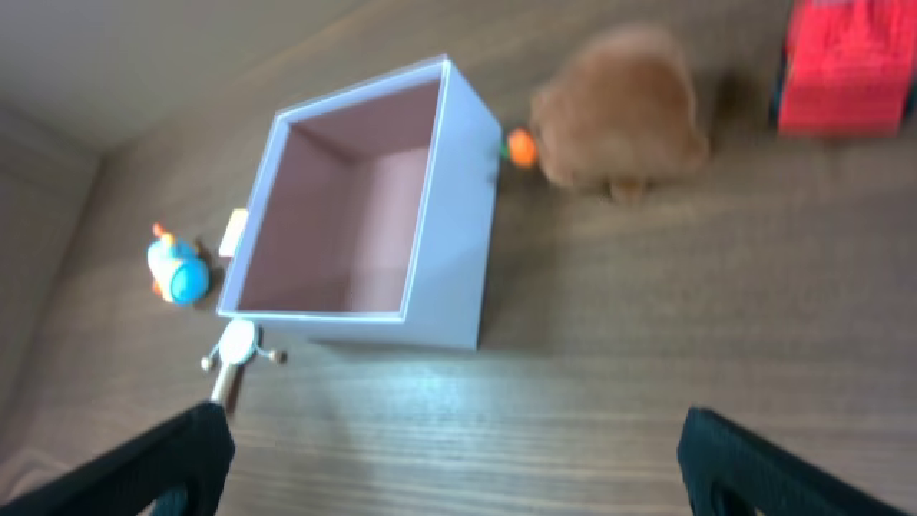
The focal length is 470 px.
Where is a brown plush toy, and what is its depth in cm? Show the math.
Position in the image: (619, 138)
Opposite edges: (534, 141), (694, 94)
Size in pixels = √((694 - 534)² + (141 - 94)²) = 167 px
Physical size ≈ 9.8 cm
Distance = focal length · physical size / size in pixels = 470 · 9.8 / 167 = 27.6 cm
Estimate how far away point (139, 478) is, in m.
0.068
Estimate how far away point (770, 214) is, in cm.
27.3
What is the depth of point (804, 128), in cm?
25.9
